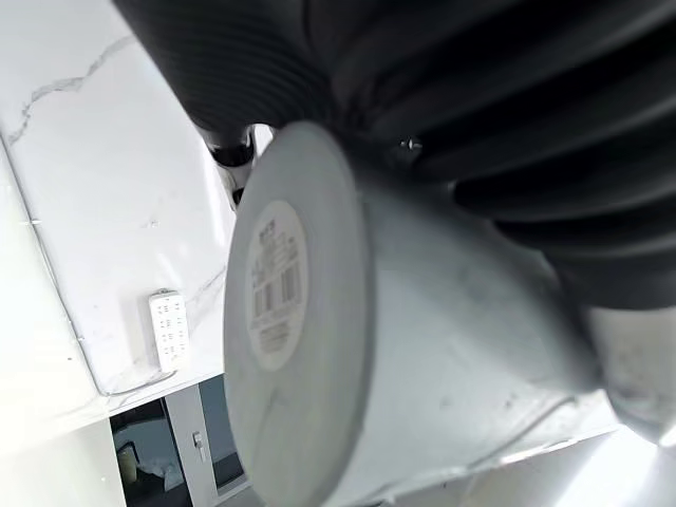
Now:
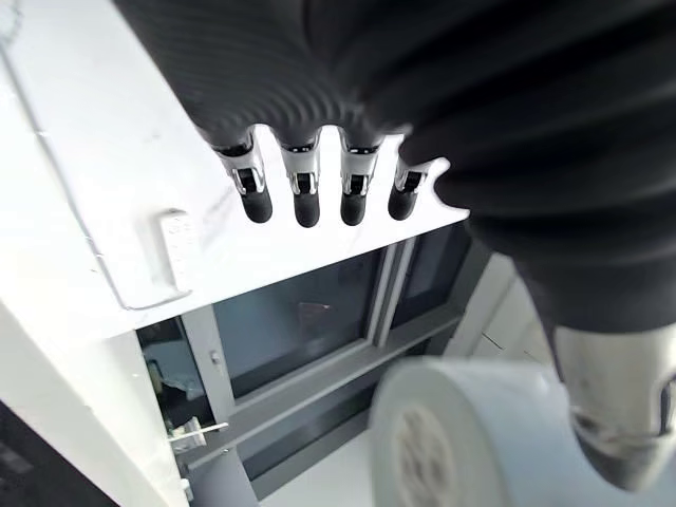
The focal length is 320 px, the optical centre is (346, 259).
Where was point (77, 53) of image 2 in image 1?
[80, 144]
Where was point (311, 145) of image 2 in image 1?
moved
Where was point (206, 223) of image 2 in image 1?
[197, 300]
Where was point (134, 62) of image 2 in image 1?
[137, 152]
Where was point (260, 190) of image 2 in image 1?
moved
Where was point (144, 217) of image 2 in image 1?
[133, 298]
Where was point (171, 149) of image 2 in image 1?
[167, 230]
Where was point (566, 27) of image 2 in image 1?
on the gripper
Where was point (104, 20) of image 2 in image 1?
[110, 115]
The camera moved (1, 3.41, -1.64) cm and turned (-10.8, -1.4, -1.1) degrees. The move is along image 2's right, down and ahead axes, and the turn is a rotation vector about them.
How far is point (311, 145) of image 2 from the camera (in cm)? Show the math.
Match in image 1: it moved, so can't triangulate
Depth by eye ≈ 13.5 cm
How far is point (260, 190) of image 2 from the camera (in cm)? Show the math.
Match in image 1: it moved, so can't triangulate
Depth by eye ≈ 14.7 cm
